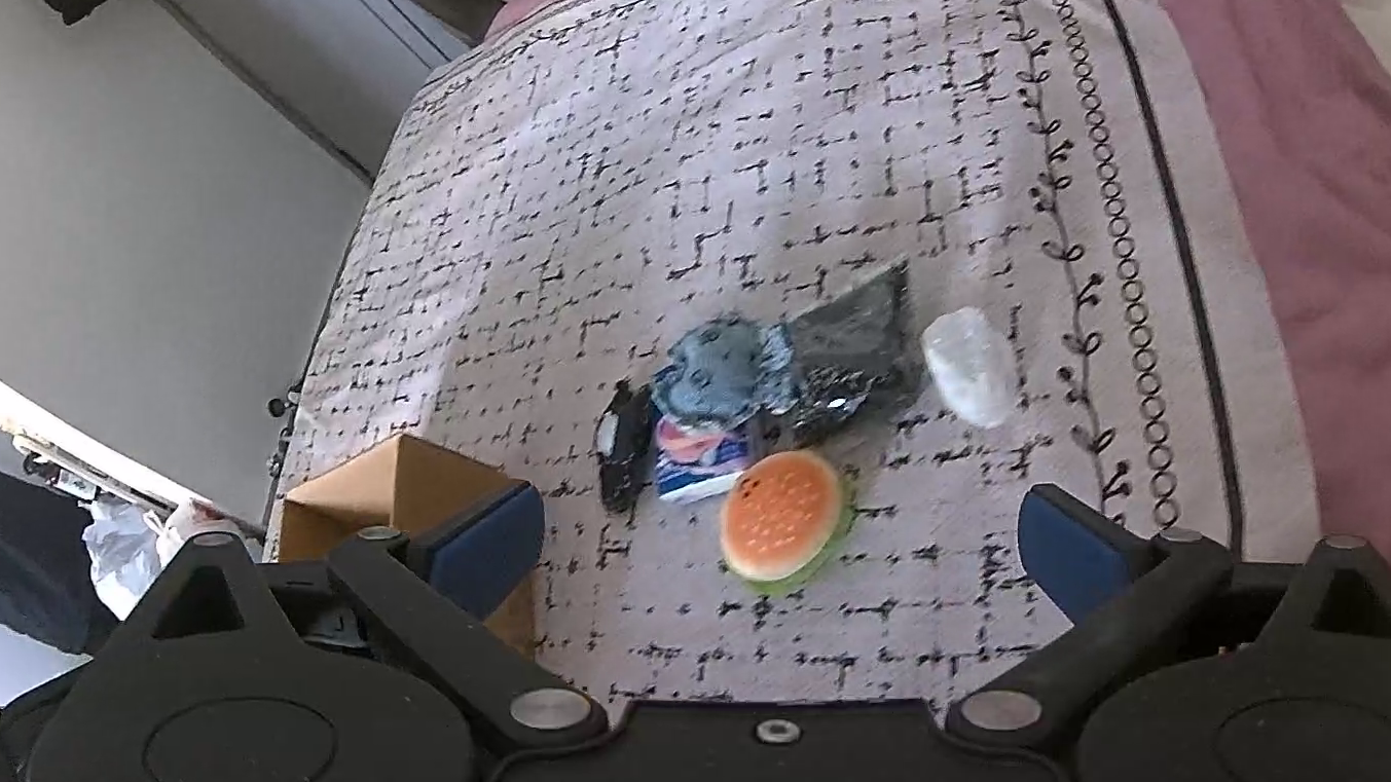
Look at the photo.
the burger plush span across ... 5 cm
line length the pink sheet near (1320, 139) to the burger plush near (780, 515) ... 29 cm
the bedspread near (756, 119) distance to camera ... 48 cm
